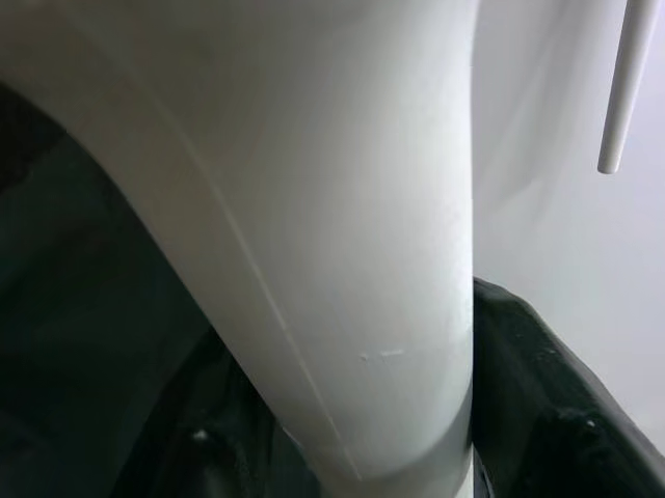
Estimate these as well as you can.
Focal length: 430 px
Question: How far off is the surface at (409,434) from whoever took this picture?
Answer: roughly 6.2 centimetres

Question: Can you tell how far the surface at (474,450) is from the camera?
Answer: roughly 7.5 centimetres

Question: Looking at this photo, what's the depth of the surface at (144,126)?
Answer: roughly 5.3 centimetres

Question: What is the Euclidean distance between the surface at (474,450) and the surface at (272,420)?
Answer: roughly 3.7 centimetres

